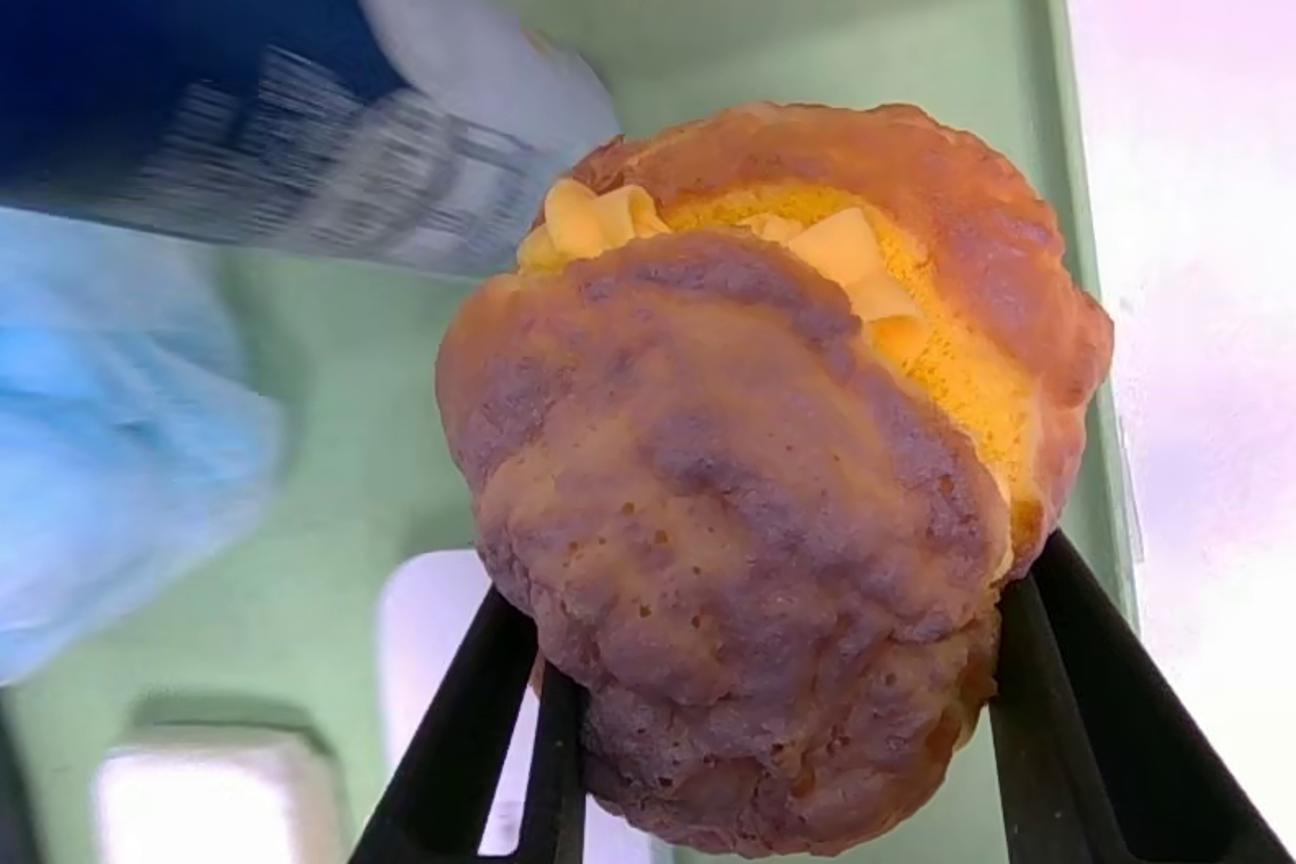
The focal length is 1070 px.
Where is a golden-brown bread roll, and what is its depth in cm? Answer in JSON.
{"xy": [768, 380], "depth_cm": 10.2}
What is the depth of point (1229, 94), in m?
0.205
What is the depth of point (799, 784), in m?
0.116
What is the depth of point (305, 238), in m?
0.146
